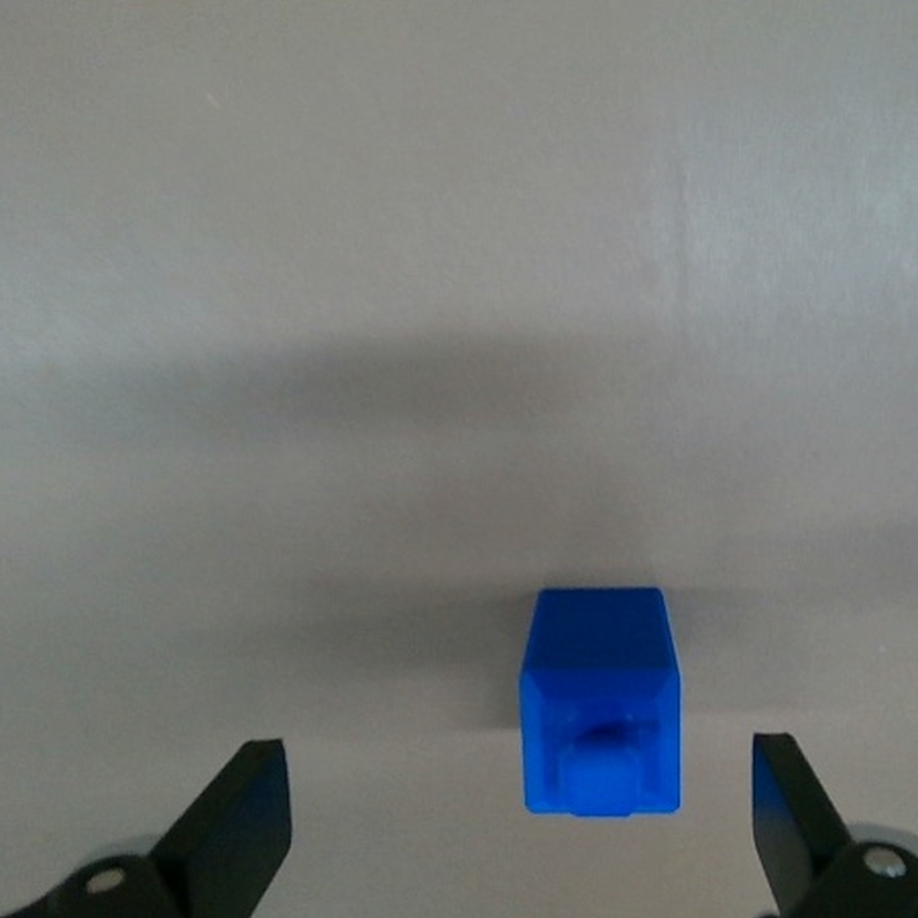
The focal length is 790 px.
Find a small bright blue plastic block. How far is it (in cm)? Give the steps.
Pixel: (601, 678)
Endpoints: (522, 702), (678, 702)
Size in pixels = 678 - 522 = 156 px
True size: about 4.5 cm
Depth = focal length * true size / size in pixels = 790 * 4.5 / 156 = 22.8 cm
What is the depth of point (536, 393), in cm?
27.5
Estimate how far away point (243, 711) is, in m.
0.302
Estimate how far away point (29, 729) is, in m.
0.307
